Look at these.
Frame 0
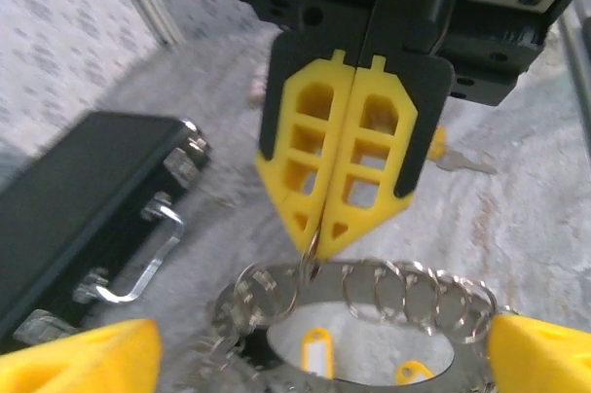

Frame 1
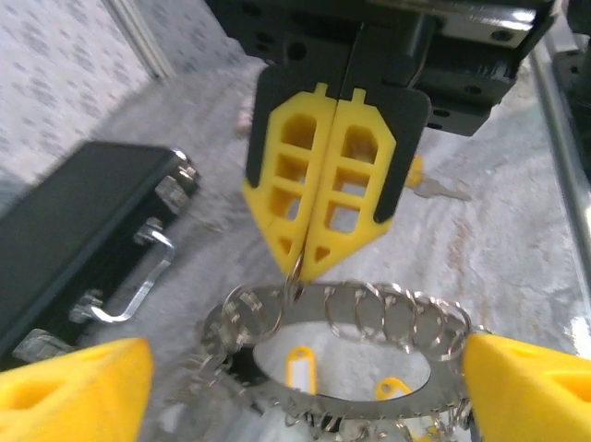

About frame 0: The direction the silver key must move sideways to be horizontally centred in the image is left.
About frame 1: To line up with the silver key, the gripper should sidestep right.
